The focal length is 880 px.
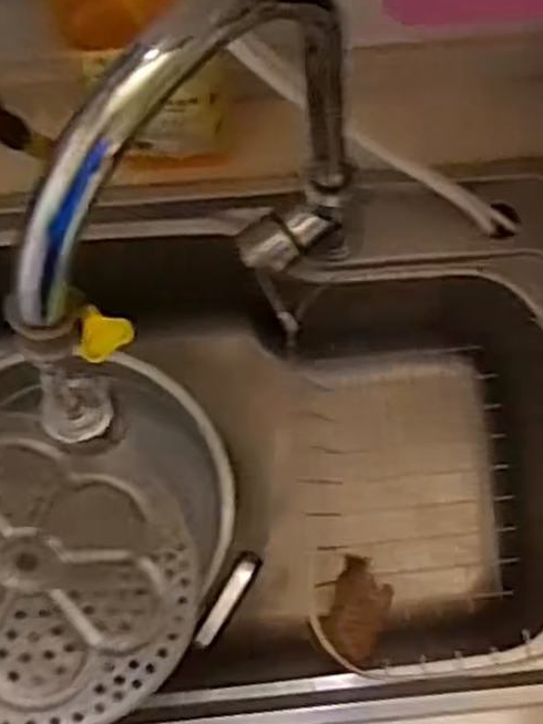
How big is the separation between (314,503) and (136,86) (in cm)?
55.8

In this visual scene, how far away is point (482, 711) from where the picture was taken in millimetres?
649

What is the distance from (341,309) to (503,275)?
16.6 centimetres

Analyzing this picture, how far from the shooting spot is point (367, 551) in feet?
2.795

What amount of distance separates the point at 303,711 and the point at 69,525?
0.757ft

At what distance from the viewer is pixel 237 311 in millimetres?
813

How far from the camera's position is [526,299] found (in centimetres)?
71.7

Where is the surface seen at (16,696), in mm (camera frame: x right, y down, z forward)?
(-162, 215, 563)

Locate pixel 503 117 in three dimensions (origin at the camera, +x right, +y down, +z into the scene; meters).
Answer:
(0.192, -0.198, 0.730)

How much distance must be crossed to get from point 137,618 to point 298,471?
0.263 metres

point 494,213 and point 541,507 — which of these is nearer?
point 494,213

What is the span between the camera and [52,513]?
0.655 m

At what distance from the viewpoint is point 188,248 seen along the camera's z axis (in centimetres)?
78.9

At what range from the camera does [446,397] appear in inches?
32.68

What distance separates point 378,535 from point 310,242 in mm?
330

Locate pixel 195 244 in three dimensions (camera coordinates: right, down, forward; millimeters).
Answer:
(-63, -100, 790)

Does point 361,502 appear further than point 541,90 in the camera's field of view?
Yes

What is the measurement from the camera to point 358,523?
84.9cm

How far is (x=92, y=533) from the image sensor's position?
0.654 meters

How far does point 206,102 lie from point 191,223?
9.2cm
